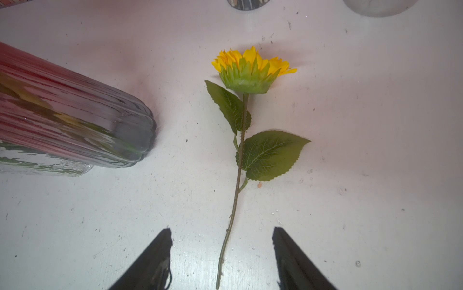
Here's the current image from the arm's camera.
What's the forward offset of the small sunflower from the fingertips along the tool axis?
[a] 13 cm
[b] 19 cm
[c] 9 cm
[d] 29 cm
[a] 13 cm
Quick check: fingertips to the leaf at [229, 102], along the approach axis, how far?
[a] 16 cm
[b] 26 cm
[a] 16 cm
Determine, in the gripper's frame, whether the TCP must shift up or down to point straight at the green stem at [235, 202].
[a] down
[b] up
[a] down
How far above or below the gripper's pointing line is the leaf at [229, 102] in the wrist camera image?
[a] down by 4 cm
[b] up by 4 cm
[b] up by 4 cm
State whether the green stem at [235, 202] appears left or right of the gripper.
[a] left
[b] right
[b] right
